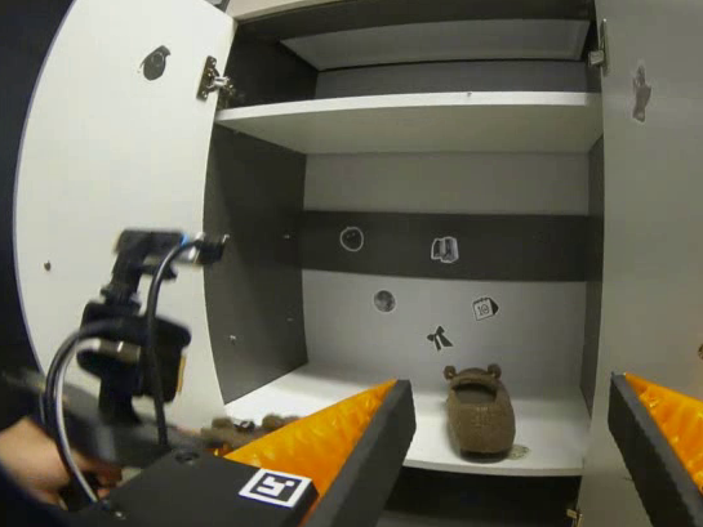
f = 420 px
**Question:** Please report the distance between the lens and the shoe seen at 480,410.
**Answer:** 43.1 centimetres

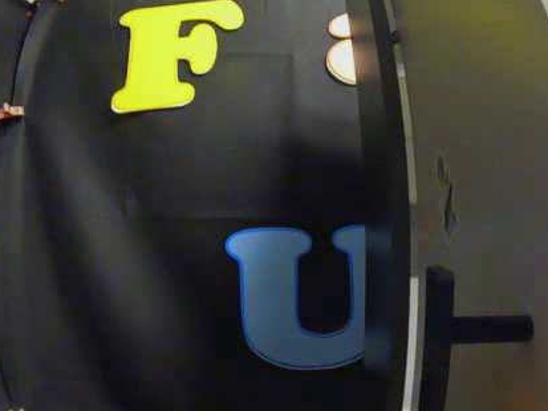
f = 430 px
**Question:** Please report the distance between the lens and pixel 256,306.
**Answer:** 80.9 centimetres

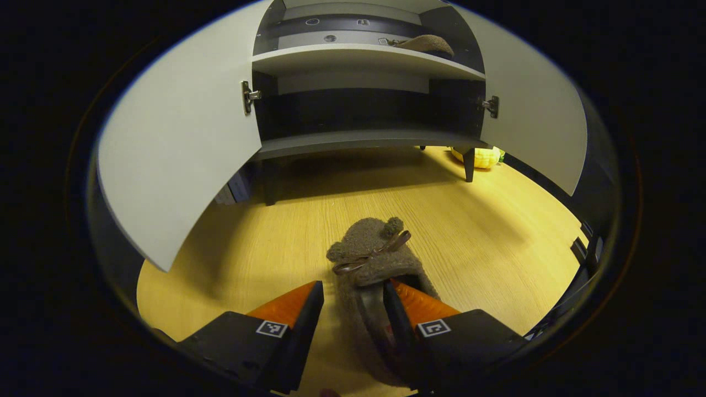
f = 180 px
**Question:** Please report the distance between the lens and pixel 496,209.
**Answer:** 28.5 centimetres

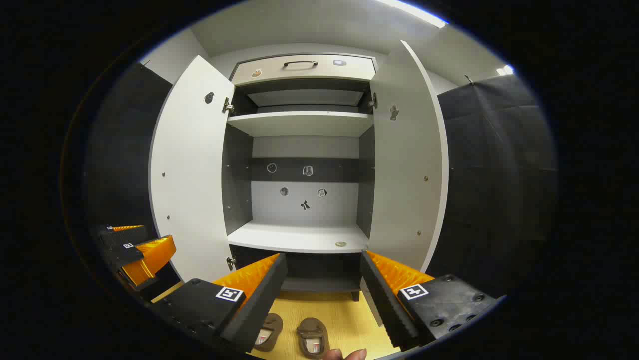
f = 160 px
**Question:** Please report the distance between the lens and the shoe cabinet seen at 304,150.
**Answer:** 70.2 centimetres

